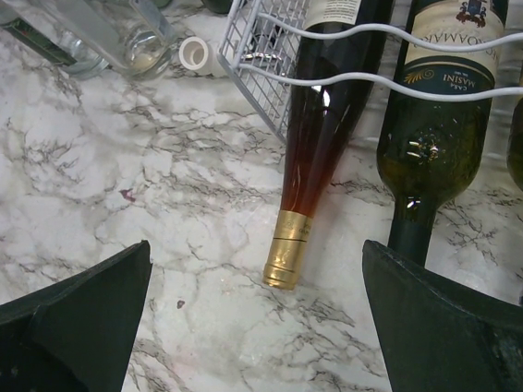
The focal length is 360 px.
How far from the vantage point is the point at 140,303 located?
0.138m

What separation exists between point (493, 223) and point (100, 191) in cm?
41.5

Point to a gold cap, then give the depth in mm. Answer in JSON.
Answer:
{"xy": [287, 250], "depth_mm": 292}

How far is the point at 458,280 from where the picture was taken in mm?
285

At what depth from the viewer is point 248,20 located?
0.264 m

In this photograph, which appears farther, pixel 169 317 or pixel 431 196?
pixel 169 317

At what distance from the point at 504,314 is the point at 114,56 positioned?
479 mm

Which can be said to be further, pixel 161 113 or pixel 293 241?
pixel 161 113

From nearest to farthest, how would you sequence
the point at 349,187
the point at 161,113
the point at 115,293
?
1. the point at 115,293
2. the point at 349,187
3. the point at 161,113

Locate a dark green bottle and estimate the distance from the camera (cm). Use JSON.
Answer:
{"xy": [433, 156], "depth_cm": 25.0}

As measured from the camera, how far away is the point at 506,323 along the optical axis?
0.063m

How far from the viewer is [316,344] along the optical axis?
0.308 metres

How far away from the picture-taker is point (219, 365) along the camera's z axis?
0.332m

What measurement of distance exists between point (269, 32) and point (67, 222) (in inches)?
12.93

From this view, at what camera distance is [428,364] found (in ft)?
0.283

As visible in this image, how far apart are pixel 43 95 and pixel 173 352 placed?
0.420 m

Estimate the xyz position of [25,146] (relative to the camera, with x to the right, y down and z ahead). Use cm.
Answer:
(-33.3, -7.0, 51.5)

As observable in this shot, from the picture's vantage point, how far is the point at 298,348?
12.30 inches

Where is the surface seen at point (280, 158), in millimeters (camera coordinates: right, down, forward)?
(19, -38, 371)
